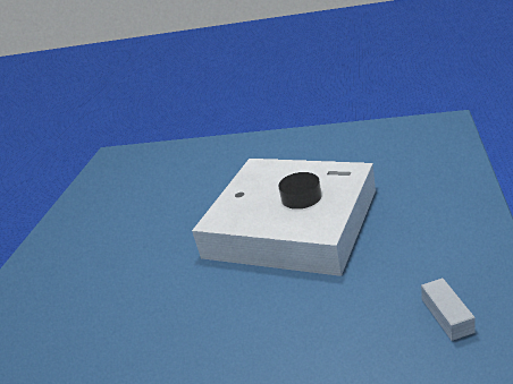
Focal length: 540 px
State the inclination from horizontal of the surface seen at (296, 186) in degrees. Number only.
0

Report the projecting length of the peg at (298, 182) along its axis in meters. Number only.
0.019

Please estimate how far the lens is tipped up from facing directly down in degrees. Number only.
59

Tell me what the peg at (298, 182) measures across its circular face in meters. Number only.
0.047

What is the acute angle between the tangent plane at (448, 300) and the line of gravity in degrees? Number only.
90

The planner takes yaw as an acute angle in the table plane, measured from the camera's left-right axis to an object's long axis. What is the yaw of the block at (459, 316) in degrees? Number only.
78

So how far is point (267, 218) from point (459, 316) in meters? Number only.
0.227

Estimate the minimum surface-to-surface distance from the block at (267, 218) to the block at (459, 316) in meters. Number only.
0.086

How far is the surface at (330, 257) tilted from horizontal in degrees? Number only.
90

